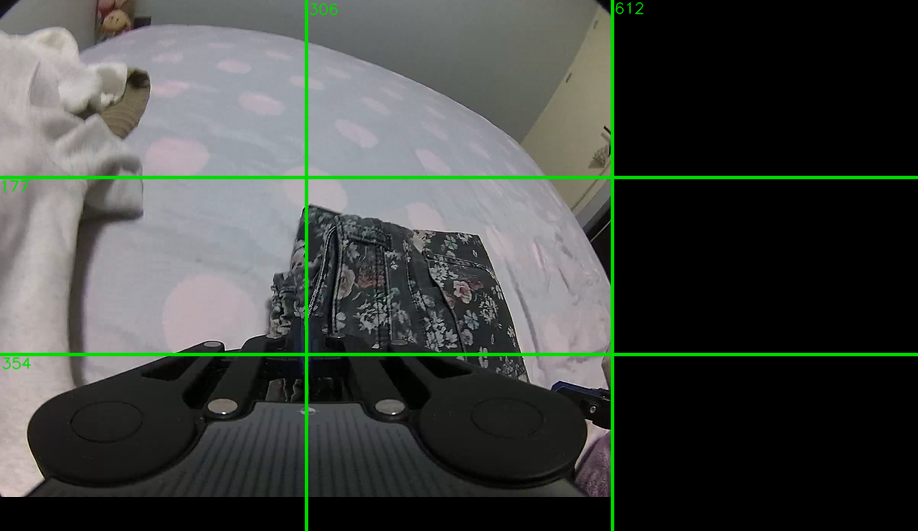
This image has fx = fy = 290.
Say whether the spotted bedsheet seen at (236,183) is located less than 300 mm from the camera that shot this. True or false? true
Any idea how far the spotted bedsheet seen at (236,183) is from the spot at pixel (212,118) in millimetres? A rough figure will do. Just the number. 134
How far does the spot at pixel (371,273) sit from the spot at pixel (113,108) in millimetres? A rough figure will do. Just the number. 326
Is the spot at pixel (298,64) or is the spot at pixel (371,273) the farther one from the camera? spot at pixel (298,64)
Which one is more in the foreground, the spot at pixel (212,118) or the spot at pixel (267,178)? spot at pixel (267,178)
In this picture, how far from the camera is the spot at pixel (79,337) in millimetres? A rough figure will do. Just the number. 133
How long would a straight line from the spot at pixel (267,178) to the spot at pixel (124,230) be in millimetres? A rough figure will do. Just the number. 145
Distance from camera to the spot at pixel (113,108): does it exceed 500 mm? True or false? false
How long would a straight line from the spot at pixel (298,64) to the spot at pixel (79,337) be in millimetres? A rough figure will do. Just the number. 678
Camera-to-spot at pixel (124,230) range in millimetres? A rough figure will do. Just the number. 190
